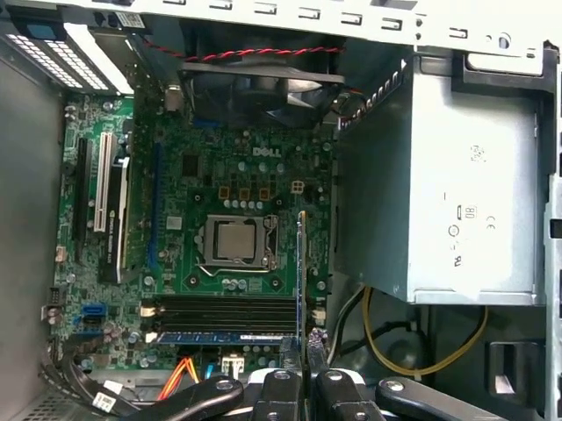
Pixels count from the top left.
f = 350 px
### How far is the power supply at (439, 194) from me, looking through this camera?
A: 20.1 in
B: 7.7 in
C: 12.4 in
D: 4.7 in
B

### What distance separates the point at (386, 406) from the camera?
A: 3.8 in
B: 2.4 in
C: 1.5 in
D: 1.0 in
A

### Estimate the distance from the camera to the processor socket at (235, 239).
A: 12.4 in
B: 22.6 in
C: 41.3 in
A

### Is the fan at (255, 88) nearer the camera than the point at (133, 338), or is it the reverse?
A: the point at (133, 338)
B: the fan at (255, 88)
B

